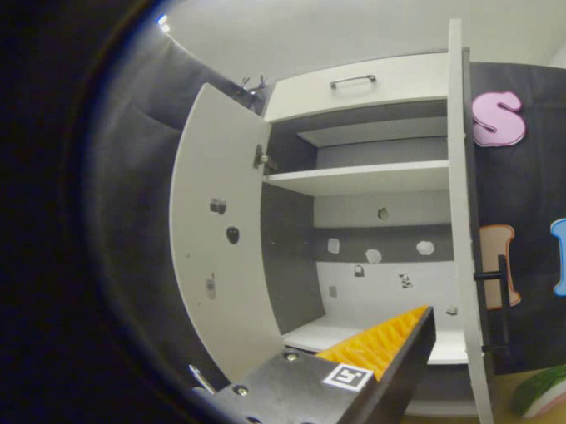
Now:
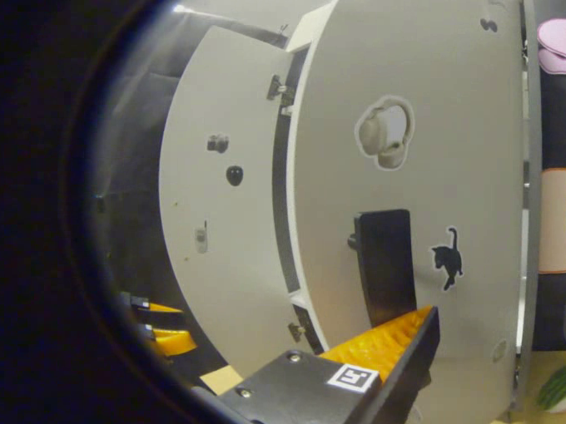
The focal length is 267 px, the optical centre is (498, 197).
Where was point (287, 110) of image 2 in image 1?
[269, 178]
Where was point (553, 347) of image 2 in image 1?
[509, 371]
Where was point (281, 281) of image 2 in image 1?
[275, 326]
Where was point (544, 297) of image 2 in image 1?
[495, 329]
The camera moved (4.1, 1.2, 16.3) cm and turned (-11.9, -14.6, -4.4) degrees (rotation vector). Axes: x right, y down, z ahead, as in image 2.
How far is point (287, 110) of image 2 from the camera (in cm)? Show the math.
In image 1: (269, 178)
Lens distortion: too large to triangulate
Depth by eye: about 42.1 cm
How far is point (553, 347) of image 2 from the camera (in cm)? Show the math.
In image 1: (509, 371)
Lens distortion: too large to triangulate
Depth by eye: about 74.0 cm
